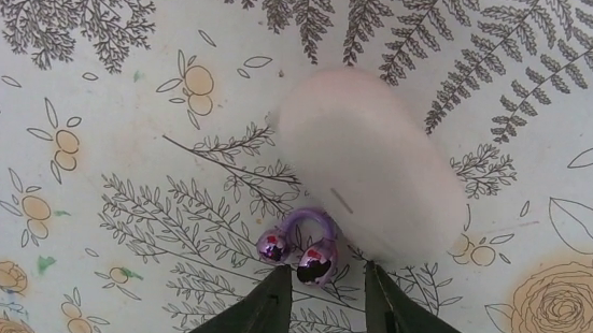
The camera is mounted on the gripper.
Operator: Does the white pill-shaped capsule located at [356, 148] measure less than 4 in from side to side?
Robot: yep
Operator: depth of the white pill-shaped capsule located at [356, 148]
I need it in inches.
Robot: 5.1 in
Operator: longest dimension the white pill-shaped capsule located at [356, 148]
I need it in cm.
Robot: 7.7 cm
